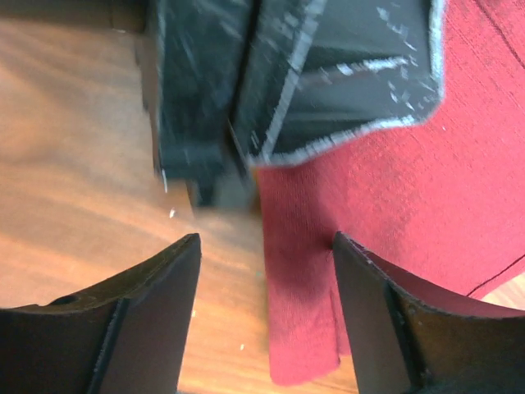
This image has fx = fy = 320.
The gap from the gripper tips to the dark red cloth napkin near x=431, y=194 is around 10 centimeters.
